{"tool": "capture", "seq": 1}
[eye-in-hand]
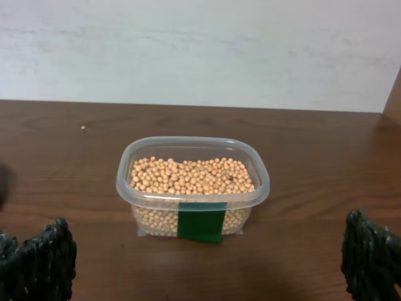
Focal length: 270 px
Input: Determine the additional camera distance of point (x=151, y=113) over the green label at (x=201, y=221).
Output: about 29.5 cm
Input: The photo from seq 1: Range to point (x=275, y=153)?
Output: about 46.2 cm
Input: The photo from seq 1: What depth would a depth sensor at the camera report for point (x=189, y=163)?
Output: about 33.0 cm
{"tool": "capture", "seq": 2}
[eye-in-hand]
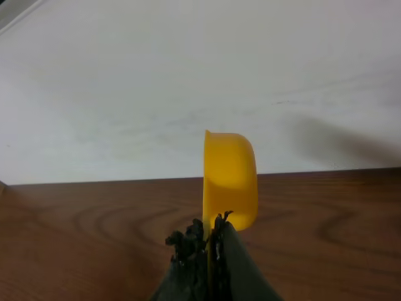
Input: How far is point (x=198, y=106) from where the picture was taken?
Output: about 36.6 cm
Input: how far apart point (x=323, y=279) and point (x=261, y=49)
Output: about 26.6 cm
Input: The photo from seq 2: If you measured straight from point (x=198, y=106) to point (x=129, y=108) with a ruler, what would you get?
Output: about 11.3 cm
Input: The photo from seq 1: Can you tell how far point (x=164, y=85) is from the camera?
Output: about 58.9 cm
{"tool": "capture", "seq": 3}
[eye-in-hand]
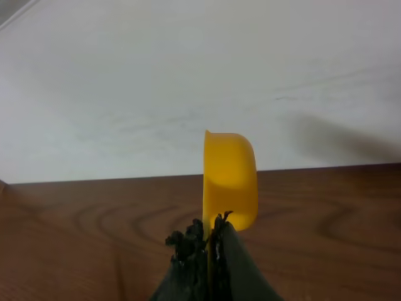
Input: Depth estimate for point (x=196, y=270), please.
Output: about 6.8 cm
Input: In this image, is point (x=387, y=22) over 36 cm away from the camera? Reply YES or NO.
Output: NO
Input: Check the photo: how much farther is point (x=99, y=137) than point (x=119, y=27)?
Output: about 20.7 cm
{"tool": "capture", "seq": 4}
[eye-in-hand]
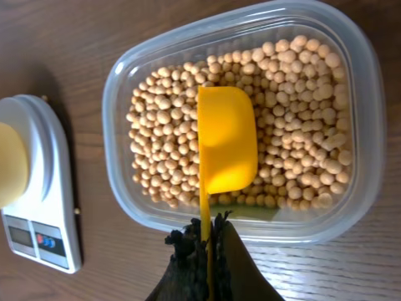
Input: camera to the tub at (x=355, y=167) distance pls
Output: about 11.7 cm
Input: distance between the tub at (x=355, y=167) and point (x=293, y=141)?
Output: about 3.5 cm
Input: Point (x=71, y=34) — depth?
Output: about 31.3 cm
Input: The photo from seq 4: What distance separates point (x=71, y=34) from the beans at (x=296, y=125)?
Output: about 29.1 cm
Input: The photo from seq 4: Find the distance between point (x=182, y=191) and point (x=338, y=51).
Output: about 11.5 cm
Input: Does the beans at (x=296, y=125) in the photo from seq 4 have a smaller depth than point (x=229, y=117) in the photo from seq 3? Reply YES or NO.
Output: YES
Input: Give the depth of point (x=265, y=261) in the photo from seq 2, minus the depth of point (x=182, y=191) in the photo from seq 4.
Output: 18.1 cm
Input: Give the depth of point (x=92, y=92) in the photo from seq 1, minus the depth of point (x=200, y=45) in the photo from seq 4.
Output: 42.5 cm
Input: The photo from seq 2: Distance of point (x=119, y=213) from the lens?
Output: about 55.9 cm
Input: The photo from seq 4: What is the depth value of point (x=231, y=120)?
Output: about 13.8 cm
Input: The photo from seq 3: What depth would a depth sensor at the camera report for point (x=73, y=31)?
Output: about 32.4 cm
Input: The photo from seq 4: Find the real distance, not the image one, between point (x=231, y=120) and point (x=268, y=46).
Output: about 4.5 cm
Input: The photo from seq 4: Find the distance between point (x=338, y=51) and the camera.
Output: about 12.0 cm
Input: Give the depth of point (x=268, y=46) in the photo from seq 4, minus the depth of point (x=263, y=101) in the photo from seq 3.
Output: -18.9 cm
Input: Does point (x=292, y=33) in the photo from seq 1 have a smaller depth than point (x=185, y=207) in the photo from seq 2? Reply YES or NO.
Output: NO
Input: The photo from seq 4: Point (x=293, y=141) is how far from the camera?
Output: about 14.4 cm
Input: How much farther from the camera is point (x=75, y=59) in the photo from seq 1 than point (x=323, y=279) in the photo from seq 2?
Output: 23.1 cm
